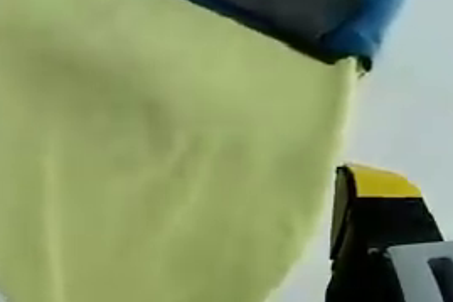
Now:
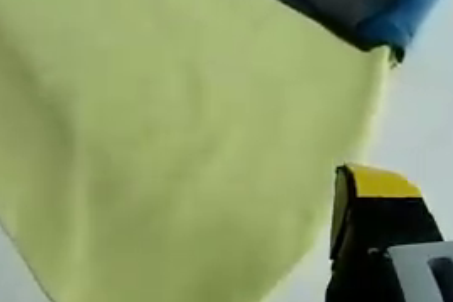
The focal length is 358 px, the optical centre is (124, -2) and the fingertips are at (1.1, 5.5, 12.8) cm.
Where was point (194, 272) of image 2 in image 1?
[177, 294]
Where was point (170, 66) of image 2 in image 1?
[134, 98]
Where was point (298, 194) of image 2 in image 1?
[276, 209]
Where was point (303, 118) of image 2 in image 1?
[272, 137]
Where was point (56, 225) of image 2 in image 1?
[35, 262]
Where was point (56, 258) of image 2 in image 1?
[38, 297]
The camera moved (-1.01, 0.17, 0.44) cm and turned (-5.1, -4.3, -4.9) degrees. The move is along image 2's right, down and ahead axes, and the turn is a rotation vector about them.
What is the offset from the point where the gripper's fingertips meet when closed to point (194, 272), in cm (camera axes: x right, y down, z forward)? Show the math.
Match in image 1: (177, 294)
Lens distortion: too large to triangulate
Depth ≈ 12.7 cm
Right of the camera ≈ 3.2 cm
Down from the camera ≈ 12.6 cm
Offset = (right, down, depth) - fingertips = (3.2, 12.6, 12.7) - (1.1, 5.5, 12.8) = (2.1, 7.1, -0.1) cm
Between the fingers? no
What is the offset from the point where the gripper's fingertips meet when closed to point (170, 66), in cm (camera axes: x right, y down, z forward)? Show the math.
Match in image 1: (134, 98)
Lens distortion: small
With the camera's turn undone = (134, 98) rotated by (5.1, 4.3, 4.9) degrees = (153, 66)
Disparity in x = 153 - 170 = -17 px
Pixels from centre = 153 - 124 = 29 px
Depth = (focal length × move right - pixels from centre × move ahead) / disparity = (358 × (-1.01) - 29 × 0.44) / (-17) = (-361.58 - 12.76) / (-17) = -374.34 / (-17) = 22.0 cm
Right of the camera = (x - centre x) × depth / focal length = (170 - 124) × 22.0 / 358 = 2.8 cm
Down from the camera = (y - centre y) × depth / focal length = (66 - (-2)) × 22.0 / 358 = 4.2 cm
Offset = (right, down, depth) - fingertips = (2.8, 4.2, 22.0) - (1.1, 5.5, 12.8) = (1.7, -1.3, 9.2) cm
Between the fingers? no
